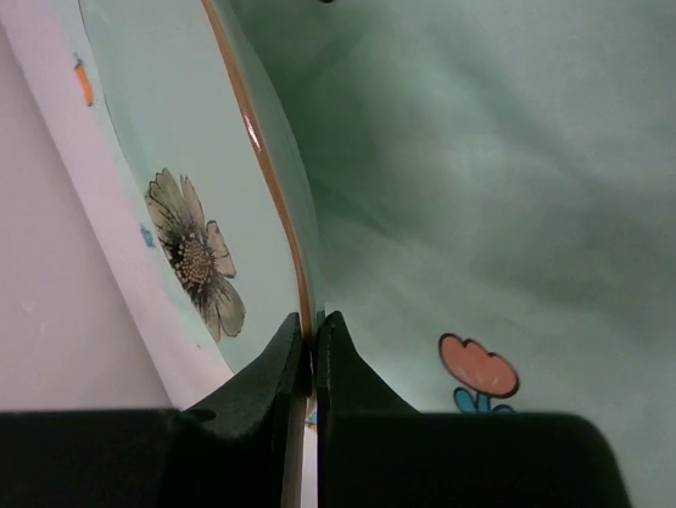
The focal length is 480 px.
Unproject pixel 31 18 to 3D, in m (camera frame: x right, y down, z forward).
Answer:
(-0.292, -0.224, 0.452)

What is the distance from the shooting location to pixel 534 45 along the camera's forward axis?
0.108 meters

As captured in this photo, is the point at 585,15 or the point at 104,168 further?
the point at 104,168

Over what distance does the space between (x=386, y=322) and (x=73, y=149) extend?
19.77 inches

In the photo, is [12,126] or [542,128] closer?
[542,128]

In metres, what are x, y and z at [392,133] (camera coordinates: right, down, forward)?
(0.017, -0.038, 0.151)

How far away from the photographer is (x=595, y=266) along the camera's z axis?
11.9 cm

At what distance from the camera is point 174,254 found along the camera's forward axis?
266mm

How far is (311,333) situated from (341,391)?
0.039 meters

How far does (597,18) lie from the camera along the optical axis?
9.6 cm

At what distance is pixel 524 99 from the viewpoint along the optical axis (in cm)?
11.5

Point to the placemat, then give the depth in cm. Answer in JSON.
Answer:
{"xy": [514, 168], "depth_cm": 12.4}

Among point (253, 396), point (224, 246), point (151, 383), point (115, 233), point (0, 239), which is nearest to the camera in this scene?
point (253, 396)

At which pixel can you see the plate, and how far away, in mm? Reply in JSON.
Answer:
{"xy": [161, 206], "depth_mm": 256}

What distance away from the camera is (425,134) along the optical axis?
0.141 metres

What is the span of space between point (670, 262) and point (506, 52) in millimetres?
60

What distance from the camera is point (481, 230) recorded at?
0.141 m

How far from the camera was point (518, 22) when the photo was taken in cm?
10.8

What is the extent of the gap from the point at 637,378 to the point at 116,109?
261 mm
